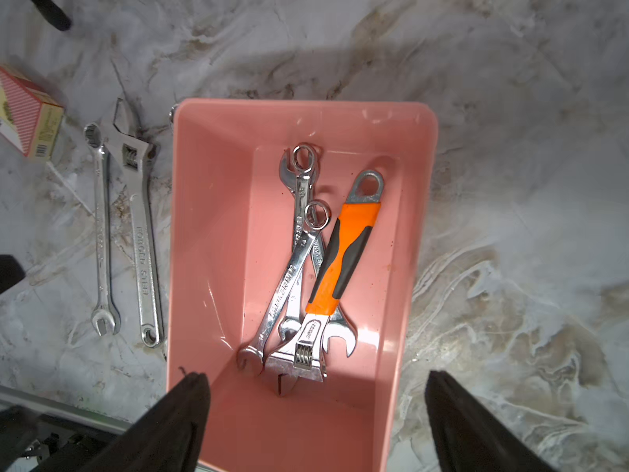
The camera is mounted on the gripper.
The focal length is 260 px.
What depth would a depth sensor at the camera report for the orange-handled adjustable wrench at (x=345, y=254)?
about 207 millimetres

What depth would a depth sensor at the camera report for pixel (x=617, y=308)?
about 180 millimetres

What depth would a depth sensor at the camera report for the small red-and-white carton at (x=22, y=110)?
about 302 millimetres

